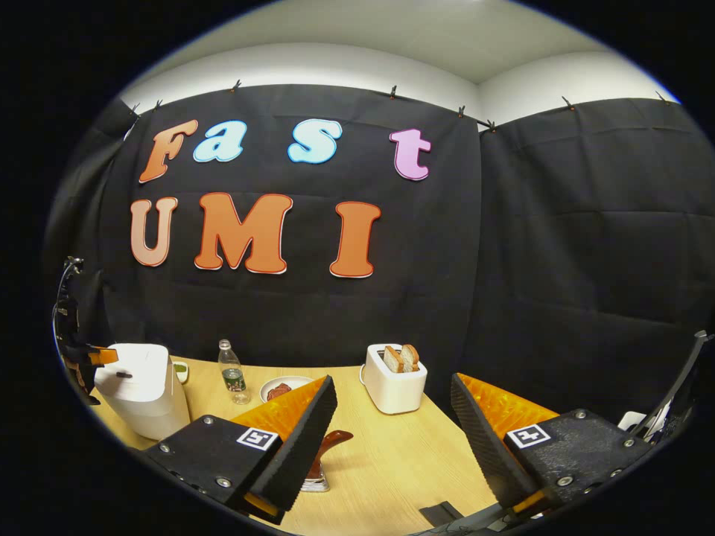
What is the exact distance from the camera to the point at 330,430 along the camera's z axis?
455 millimetres

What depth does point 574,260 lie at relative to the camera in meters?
0.56

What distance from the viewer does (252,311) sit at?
81.8 cm

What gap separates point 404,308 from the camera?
0.94 metres

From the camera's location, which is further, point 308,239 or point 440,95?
point 440,95

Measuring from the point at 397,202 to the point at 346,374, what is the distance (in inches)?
29.31

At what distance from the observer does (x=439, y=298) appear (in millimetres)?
969

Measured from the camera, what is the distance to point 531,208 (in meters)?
0.75

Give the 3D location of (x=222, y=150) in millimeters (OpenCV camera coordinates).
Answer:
(-559, -522, 723)

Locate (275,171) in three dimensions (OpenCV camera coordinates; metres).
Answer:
(-0.315, -0.398, 0.782)

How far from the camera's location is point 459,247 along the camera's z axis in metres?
0.96

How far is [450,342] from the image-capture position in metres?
0.98

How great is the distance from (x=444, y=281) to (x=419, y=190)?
447mm

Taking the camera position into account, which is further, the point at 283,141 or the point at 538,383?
the point at 283,141

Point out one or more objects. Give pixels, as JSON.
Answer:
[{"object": "white wall", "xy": [359, 63]}]

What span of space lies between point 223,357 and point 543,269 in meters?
1.06

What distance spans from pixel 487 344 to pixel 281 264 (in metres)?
0.88

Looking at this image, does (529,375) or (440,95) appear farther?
(440,95)
